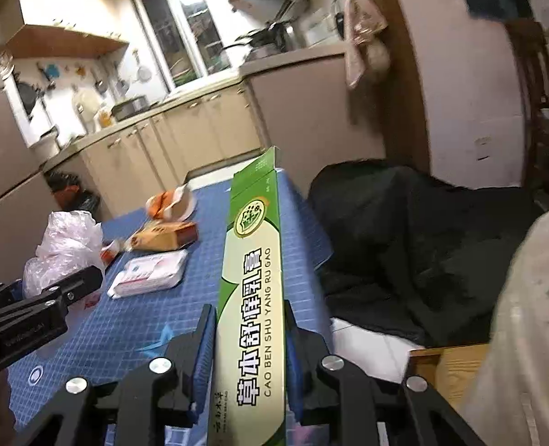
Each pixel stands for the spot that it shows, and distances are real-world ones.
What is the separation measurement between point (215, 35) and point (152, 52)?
0.67m

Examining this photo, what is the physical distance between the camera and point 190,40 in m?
2.39

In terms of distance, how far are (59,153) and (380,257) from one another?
54.15 inches

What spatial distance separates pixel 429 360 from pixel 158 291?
462 millimetres

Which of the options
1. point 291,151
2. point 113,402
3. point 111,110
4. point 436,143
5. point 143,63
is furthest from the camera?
point 143,63

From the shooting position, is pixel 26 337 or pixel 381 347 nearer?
pixel 26 337

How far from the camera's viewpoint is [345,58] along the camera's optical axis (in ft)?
3.08

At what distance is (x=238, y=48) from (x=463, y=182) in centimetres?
249.2

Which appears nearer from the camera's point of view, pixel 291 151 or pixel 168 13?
pixel 291 151

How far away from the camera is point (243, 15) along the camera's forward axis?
88.37 inches

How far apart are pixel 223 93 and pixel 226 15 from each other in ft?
3.25

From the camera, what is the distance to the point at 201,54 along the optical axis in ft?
8.24

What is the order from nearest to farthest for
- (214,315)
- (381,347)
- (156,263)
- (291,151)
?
1. (214,315)
2. (156,263)
3. (381,347)
4. (291,151)

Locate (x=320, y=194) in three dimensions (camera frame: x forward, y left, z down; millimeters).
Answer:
(932, -156, -96)

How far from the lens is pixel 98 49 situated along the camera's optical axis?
184.9 cm

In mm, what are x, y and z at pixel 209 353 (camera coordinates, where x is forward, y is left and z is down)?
(92, 23, 48)

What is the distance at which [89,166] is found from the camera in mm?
1060

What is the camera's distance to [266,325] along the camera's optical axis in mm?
97

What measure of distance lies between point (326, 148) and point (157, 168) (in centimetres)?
128.7

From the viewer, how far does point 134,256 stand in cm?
44.0

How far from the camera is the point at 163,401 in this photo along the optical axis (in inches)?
2.43

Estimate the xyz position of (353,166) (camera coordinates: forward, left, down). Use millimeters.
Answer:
(995, -296, -212)

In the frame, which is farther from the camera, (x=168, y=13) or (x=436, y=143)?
(x=168, y=13)
